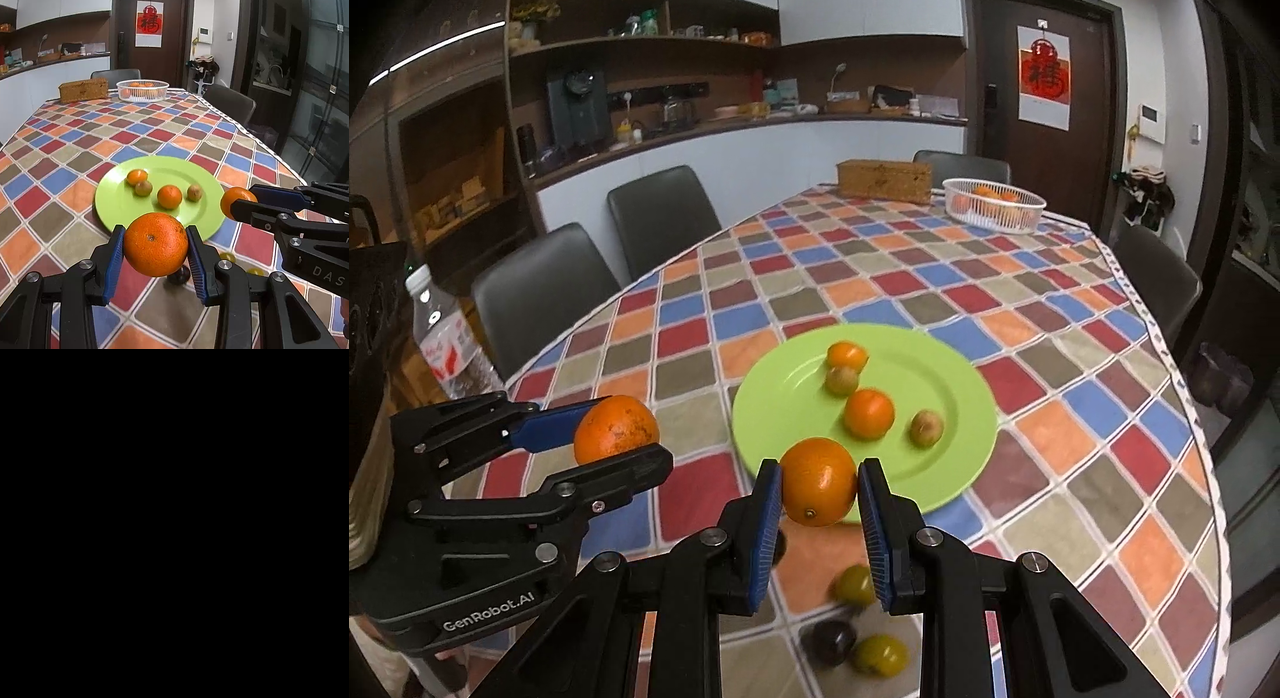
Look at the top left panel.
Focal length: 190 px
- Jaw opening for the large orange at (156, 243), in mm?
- 37 millimetres.
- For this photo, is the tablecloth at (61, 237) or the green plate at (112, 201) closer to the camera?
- The tablecloth.
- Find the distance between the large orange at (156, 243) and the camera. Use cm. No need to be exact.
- 10 centimetres.
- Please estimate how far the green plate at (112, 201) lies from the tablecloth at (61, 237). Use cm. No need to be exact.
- 10 centimetres.
